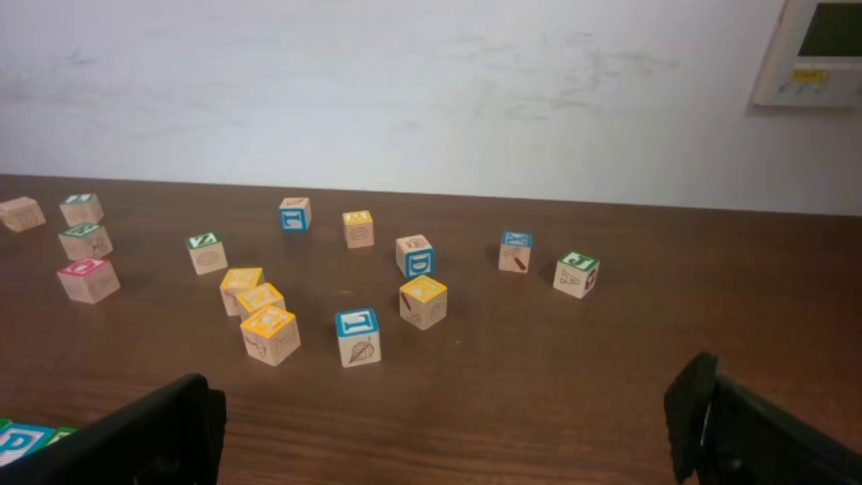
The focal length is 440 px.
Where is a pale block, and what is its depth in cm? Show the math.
Pixel: (357, 329)
Opposite edges: (354, 310), (363, 364)
Apparent size = √((363 − 354)² + (364 − 310)²) = 55 px
True size ≈ 4.2 cm
Distance from the camera = focal length × true size ÷ apparent size = 440 × 4.2 ÷ 55 = 33.6 cm
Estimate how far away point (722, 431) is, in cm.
7.9
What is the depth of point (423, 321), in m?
0.367
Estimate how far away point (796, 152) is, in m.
0.547
